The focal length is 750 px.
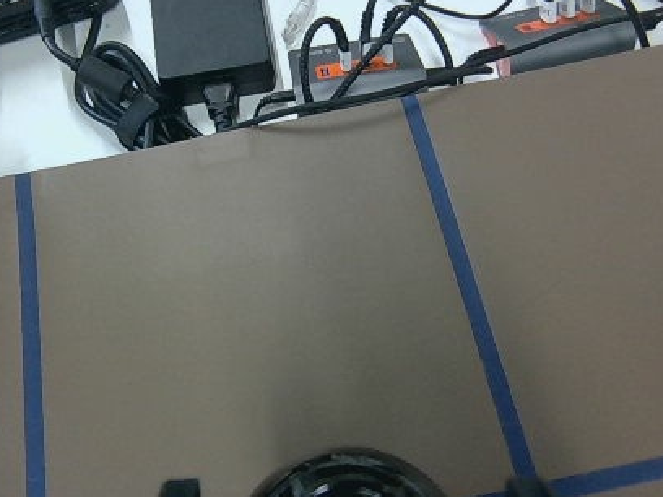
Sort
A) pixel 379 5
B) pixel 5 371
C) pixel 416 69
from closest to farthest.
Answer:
pixel 5 371
pixel 416 69
pixel 379 5

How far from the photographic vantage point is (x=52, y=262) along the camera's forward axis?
0.43 m

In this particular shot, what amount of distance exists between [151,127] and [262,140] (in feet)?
0.34

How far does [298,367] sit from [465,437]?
92 millimetres

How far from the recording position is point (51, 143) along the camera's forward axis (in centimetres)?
54.5

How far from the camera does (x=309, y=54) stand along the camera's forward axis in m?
0.55

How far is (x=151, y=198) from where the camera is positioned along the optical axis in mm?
443

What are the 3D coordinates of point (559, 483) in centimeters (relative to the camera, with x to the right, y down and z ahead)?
(11.0, 11.3, 37.0)

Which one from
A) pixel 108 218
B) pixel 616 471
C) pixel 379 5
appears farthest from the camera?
pixel 379 5

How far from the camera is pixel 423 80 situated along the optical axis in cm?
48.2

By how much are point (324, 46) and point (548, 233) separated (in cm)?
23.2

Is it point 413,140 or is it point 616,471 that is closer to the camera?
point 616,471

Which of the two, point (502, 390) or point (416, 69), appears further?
point (416, 69)

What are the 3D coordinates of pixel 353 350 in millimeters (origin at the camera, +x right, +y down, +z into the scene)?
(11, 54, 401)

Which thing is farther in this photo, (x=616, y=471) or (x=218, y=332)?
(x=218, y=332)

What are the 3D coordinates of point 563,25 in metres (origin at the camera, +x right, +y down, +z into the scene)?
(0.166, -0.161, 0.548)

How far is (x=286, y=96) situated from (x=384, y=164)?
0.12 m

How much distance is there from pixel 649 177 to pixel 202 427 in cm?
28.7

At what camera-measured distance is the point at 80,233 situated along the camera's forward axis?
0.43 meters

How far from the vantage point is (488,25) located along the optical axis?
56.7 cm

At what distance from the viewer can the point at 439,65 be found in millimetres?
552

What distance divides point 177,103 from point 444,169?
21.0cm

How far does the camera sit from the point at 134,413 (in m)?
0.39
